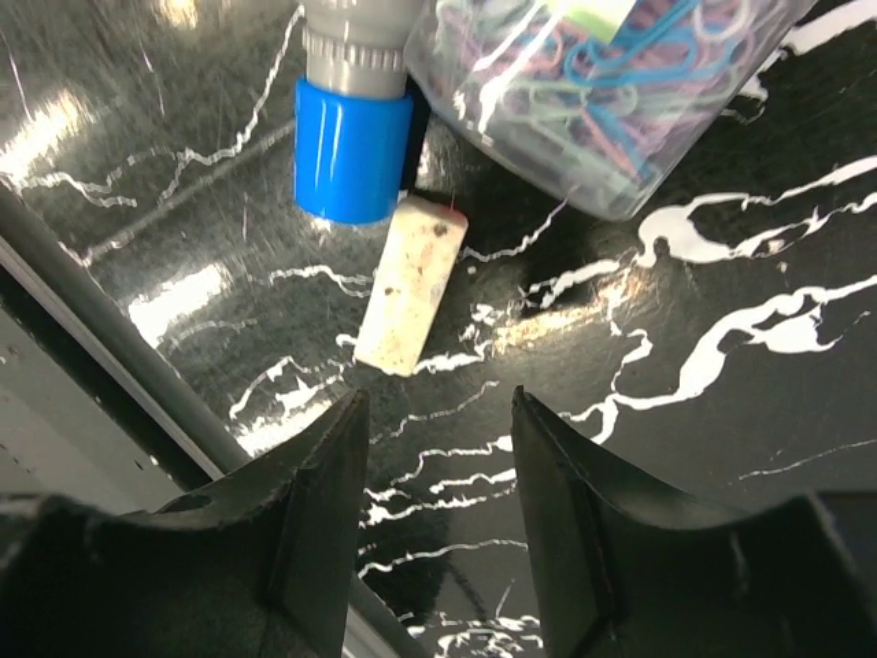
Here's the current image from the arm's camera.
Are my fingertips within 20 cm of the green highlighter?
Yes
